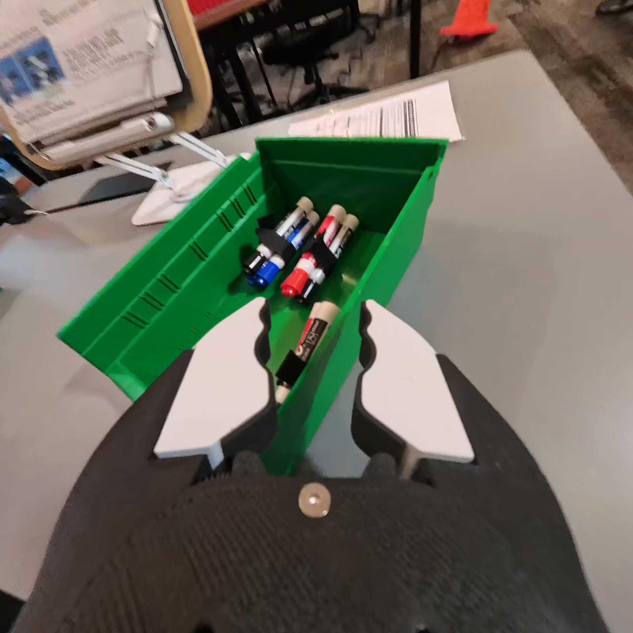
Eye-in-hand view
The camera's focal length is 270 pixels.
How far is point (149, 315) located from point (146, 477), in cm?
24.4 centimeters
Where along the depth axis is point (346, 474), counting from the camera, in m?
0.197 meters
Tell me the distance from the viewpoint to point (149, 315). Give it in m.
0.261 meters
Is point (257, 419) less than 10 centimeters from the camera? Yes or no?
yes
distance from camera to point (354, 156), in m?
0.251 meters
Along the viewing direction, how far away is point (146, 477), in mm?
57 millimeters
